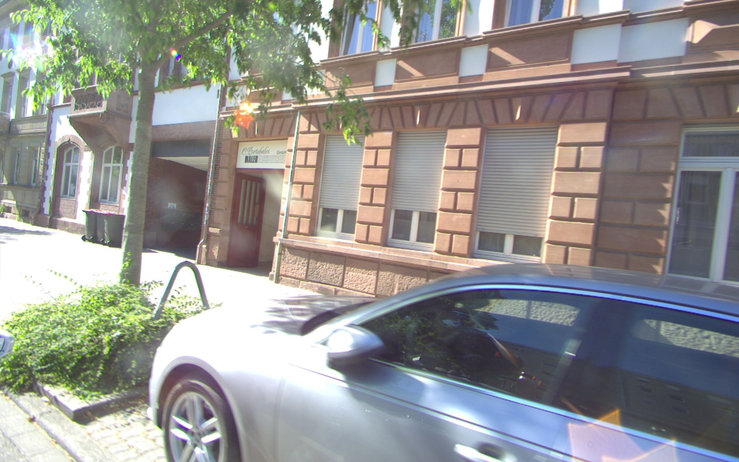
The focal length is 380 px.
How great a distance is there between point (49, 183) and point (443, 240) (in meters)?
18.5

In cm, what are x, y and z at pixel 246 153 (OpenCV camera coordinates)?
(-343, -233, 1044)

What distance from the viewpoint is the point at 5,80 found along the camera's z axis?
20.4 metres

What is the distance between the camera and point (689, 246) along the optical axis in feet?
19.4

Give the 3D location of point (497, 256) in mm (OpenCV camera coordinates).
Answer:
(2253, 270, 6794)

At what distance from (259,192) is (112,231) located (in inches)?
200

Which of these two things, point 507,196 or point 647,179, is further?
point 507,196

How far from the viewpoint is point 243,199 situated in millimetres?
11129

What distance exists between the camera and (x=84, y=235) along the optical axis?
47.8 feet

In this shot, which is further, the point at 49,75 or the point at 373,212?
the point at 373,212

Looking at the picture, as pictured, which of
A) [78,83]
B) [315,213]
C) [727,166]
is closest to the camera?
[78,83]

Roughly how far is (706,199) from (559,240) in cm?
228

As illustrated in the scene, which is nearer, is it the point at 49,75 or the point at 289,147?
the point at 49,75

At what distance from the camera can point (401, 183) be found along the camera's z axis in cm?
774

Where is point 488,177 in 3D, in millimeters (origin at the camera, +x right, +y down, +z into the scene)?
(2119, -1106, 6850)

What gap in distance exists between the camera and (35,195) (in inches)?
689

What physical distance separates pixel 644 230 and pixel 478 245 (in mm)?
2491

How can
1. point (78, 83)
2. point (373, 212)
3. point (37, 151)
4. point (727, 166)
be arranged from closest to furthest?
point (78, 83) → point (727, 166) → point (373, 212) → point (37, 151)

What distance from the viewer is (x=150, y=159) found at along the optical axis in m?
4.07

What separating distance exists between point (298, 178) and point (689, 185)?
7.35m

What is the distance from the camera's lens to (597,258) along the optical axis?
587cm

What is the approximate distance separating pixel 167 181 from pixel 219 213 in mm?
4510

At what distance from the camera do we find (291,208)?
9.00m
